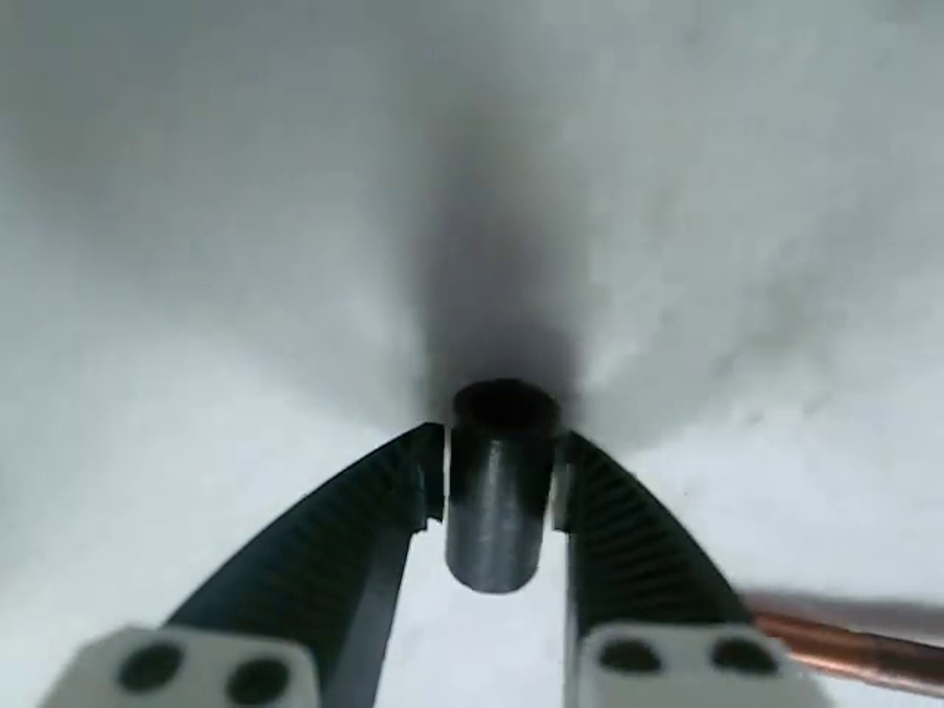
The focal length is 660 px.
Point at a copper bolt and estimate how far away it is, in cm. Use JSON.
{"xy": [848, 649], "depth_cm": 13.9}
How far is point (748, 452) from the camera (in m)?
0.125
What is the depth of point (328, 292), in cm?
12.1
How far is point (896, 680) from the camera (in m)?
0.137
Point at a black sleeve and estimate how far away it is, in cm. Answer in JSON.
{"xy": [502, 509], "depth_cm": 12.0}
